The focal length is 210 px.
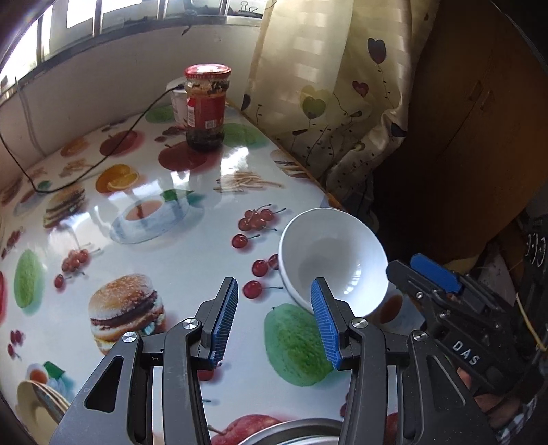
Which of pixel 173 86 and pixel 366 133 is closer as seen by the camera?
pixel 173 86

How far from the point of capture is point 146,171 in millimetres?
266

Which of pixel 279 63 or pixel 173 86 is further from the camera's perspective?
pixel 279 63

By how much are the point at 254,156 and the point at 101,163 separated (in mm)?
272

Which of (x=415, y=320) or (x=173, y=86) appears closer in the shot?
(x=415, y=320)

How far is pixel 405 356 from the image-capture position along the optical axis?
0.056 m

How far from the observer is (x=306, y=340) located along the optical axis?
189 millimetres

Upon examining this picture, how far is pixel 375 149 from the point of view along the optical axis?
433 mm

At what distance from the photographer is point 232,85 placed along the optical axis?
436mm

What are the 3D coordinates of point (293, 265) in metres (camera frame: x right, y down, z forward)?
(0.018, 0.031, 0.188)

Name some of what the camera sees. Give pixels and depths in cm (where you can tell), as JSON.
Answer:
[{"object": "red-lidded glass jar", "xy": [206, 106]}, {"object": "worktop", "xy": [192, 246], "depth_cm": 22.0}, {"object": "yellow patterned plate", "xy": [37, 401]}, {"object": "white ceramic bowl", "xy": [334, 259], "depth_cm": 21.5}]

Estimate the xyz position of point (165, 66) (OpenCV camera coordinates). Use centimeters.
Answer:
(-23.0, -35.1, 30.5)

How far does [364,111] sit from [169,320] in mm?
566

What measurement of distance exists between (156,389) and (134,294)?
3.87 inches

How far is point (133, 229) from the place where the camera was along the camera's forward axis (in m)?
0.213

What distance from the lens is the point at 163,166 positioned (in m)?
0.276

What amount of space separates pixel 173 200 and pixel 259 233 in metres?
0.120

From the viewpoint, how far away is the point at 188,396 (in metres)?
0.042
